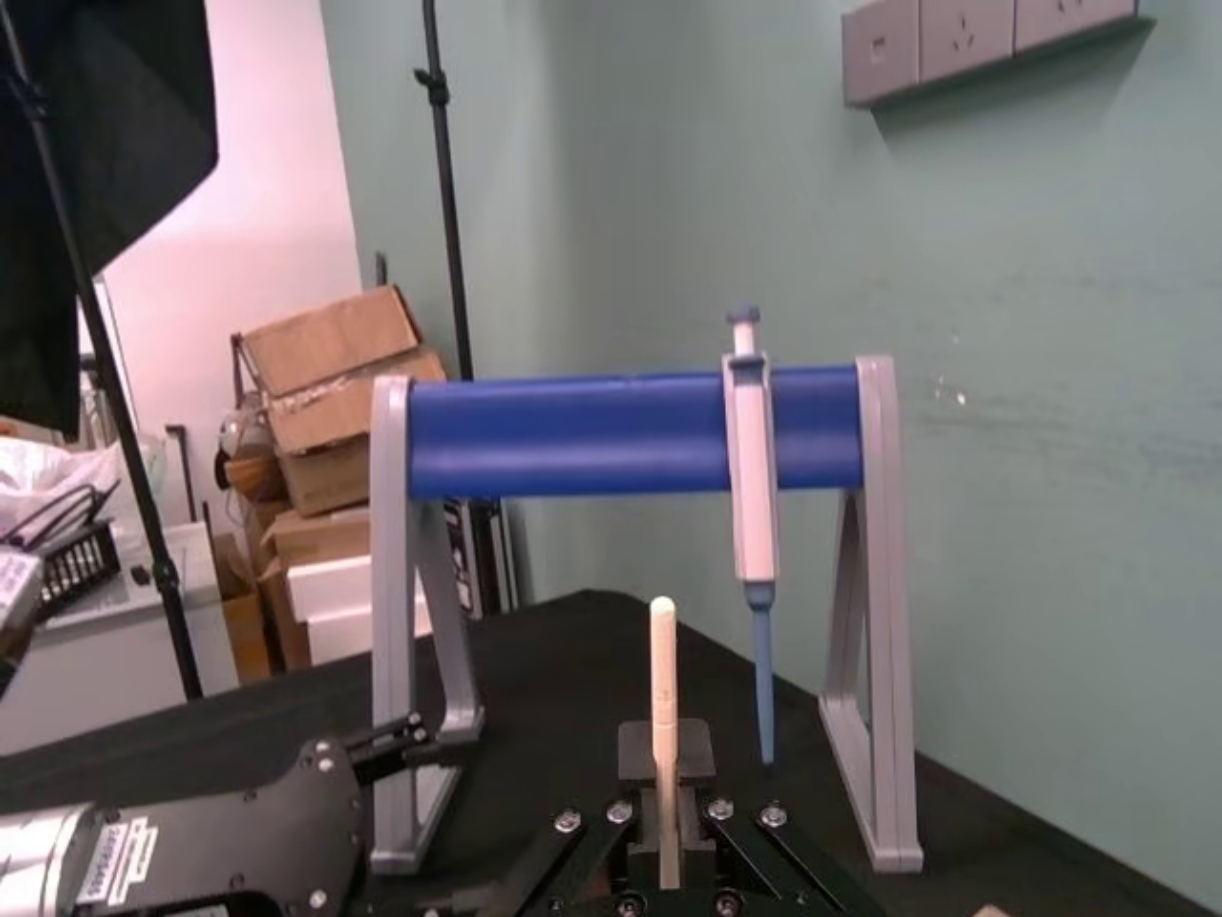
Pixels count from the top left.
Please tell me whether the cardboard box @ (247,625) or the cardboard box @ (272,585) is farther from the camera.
cardboard box @ (247,625)
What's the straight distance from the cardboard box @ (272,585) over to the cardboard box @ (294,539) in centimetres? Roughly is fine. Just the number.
14
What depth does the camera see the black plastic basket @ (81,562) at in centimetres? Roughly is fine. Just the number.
109
